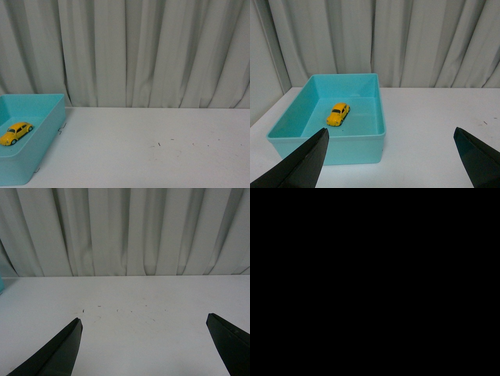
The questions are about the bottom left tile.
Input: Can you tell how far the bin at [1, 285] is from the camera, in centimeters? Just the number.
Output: 57.8
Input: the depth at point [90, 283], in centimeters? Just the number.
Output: 64.5
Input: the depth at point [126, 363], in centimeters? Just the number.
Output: 34.3
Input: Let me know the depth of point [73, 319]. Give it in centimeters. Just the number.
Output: 46.0
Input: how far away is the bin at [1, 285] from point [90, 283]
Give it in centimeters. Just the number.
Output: 32.9
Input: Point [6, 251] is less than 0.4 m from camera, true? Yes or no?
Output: No.
